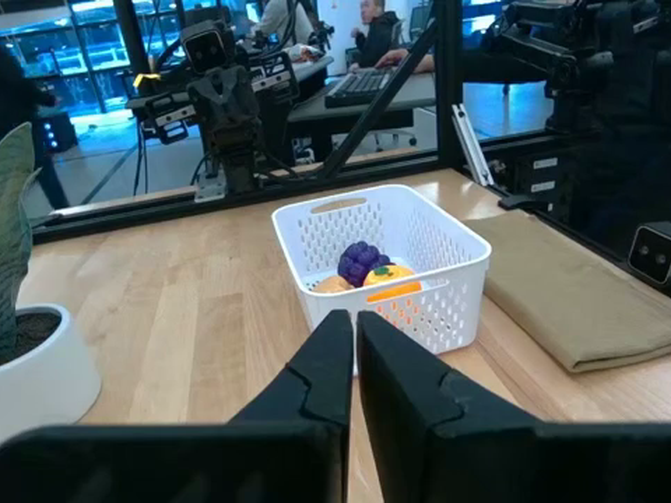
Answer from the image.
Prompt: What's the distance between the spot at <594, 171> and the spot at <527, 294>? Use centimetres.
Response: 52.5 cm

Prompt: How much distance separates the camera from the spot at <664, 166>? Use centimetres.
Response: 61.3 cm

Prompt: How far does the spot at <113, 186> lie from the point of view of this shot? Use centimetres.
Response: 320.9 cm

